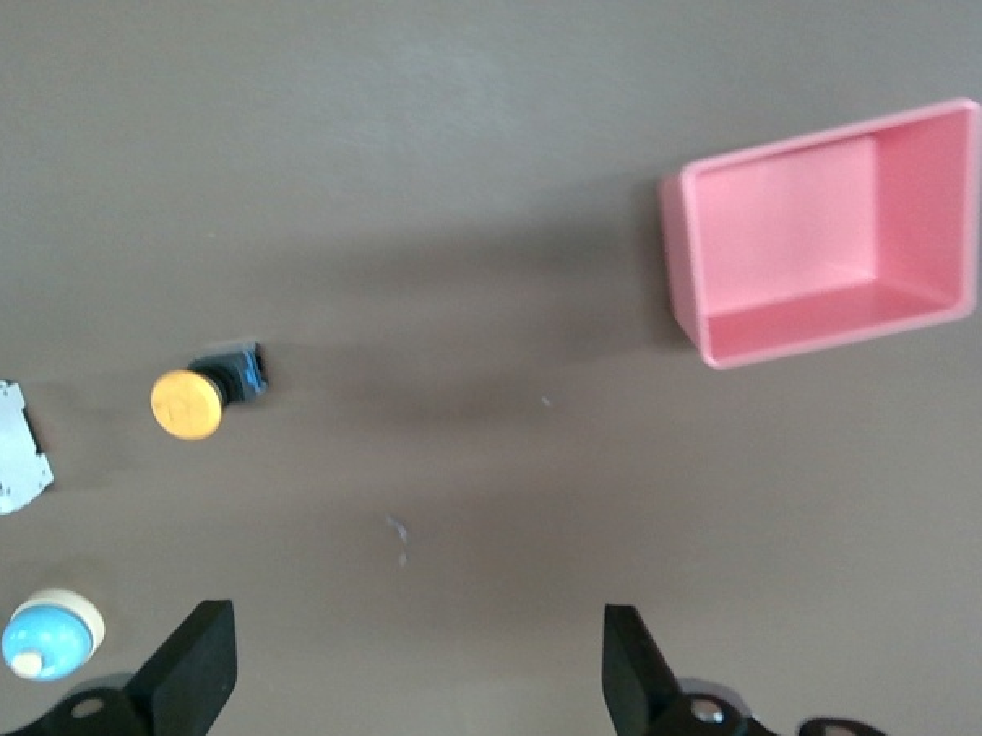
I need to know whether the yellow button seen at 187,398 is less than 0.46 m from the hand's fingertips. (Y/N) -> Y.
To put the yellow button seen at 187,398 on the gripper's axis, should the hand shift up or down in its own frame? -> Up.
